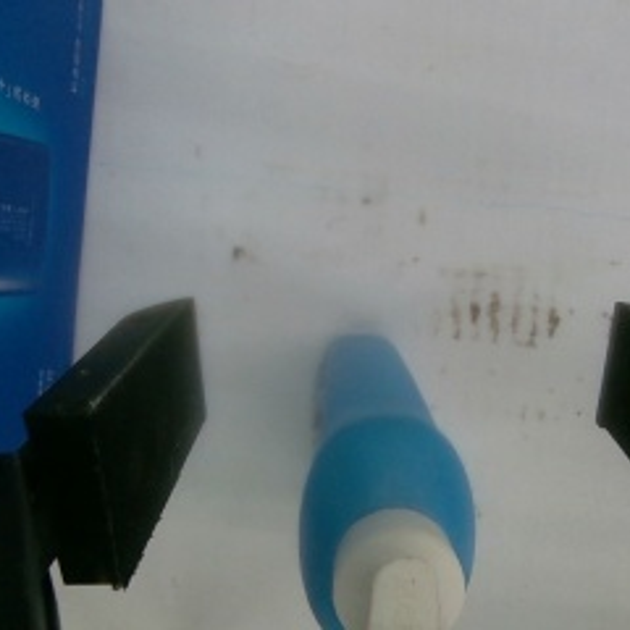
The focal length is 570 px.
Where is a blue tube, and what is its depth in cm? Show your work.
Position in the image: (387, 465)
Edge pixels: (308, 483), (468, 483)
Apparent size = 468 − 308 = 160 px
Real size ≈ 4.6 cm
Depth = focal length × real size ÷ apparent size = 570 × 4.6 ÷ 160 = 16.4 cm
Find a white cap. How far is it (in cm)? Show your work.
Position in the image: (397, 570)
Edge pixels: (337, 569), (460, 569)
Apparent size = 460 − 337 = 123 px
Real size ≈ 3.0 cm
Depth = focal length × real size ÷ apparent size = 570 × 3.0 ÷ 123 = 13.9 cm
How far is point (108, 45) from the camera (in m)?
0.296
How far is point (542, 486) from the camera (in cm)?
33.3
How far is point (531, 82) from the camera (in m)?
0.305
